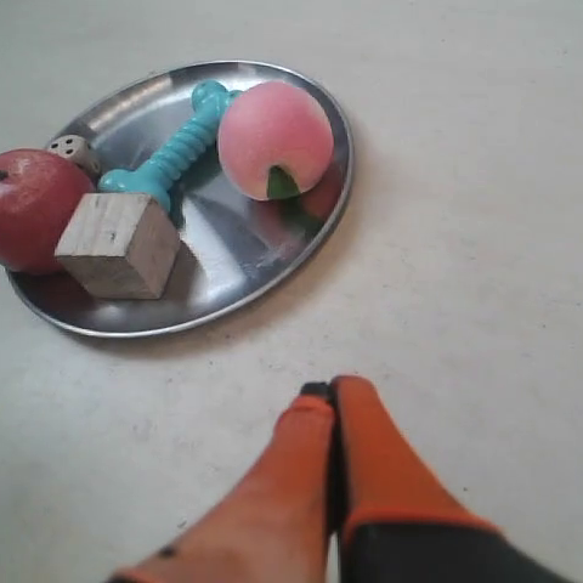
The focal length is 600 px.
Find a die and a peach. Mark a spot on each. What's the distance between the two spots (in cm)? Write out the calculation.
Die: at (69, 146), depth ~ 44.8 cm
Peach: at (275, 139), depth ~ 38.6 cm
Offset in the image plane ~ 15.9 cm
Depth offset = 44.8 - 38.6 = 6.2 cm
Distance = sqrt(offset in the image plane**2 + depth offset**2) = sqrt(15.9**2 + 6.2**2) = 17.1 cm
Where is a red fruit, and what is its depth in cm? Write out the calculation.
Position in the image: (23, 194)
Edge pixels: (1, 263), (45, 151)
Size in pixels = sqrt((45 - 1)**2 + (263 - 151)**2) = 120 px
Actual size ~ 7.7 cm
Distance from the camera = focal length * actual size / size in pixels = 600 * 7.7 / 120 = 38.5 cm
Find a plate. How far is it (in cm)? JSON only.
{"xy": [242, 243], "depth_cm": 40.6}
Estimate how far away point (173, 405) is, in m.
0.345
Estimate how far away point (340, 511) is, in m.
0.103
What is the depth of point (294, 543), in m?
0.065
